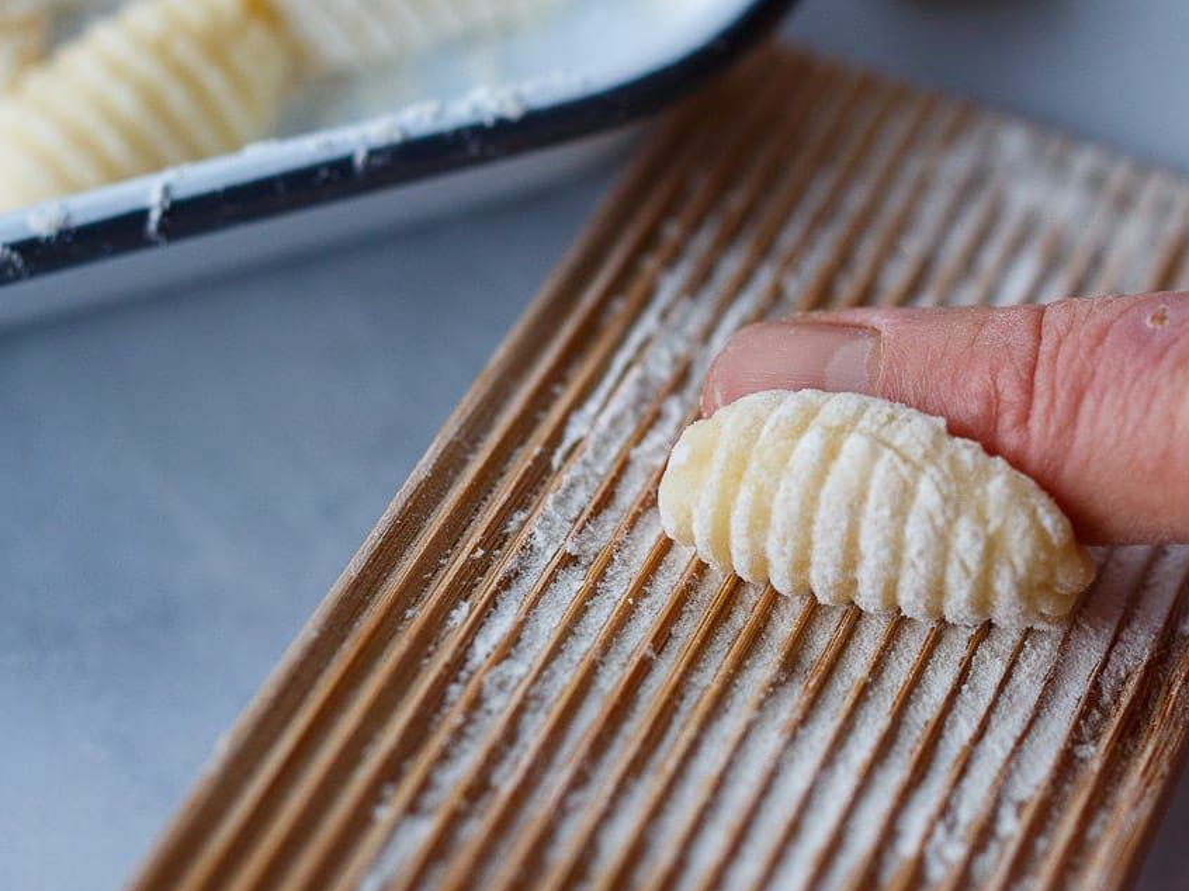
- Along its longest axis, how long is the cut dough cylinder seen at (x=870, y=510)? [cm] Round it. Answer in a sentence.
- The actual length of the cut dough cylinder seen at (x=870, y=510) is close to 3 centimetres.
- More than 4 centimetres wide: is that true of the cut dough cylinder seen at (x=870, y=510)?
- no
